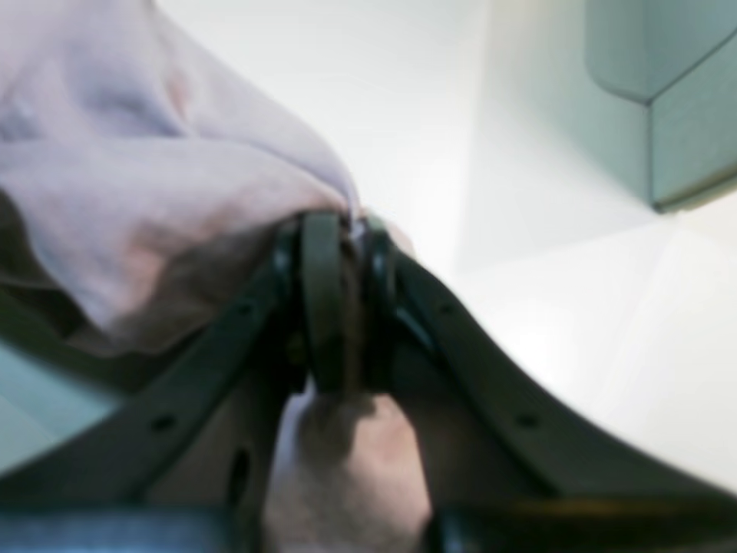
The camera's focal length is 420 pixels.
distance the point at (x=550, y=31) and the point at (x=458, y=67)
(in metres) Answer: 0.104 metres
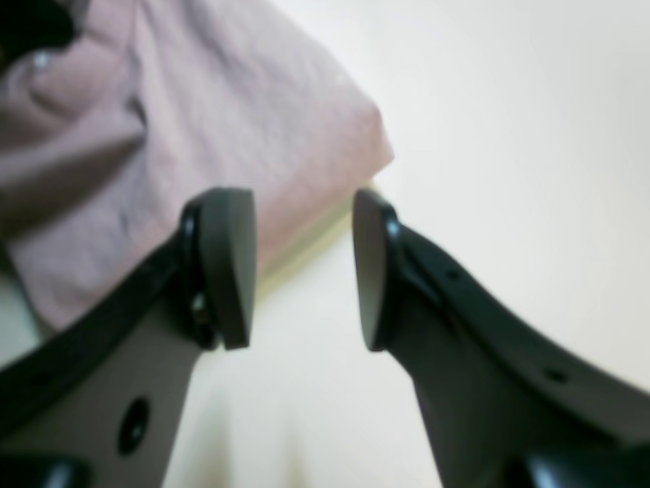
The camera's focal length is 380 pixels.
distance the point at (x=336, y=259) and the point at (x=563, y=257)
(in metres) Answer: 0.164 metres
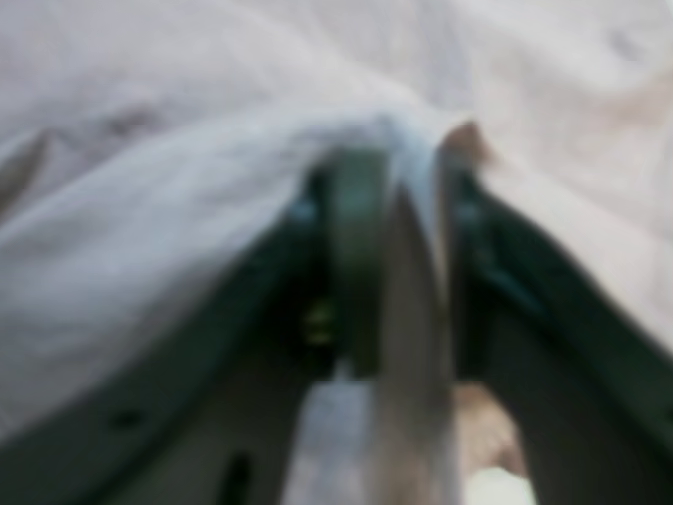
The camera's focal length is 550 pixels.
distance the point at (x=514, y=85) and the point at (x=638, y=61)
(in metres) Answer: 0.052 metres
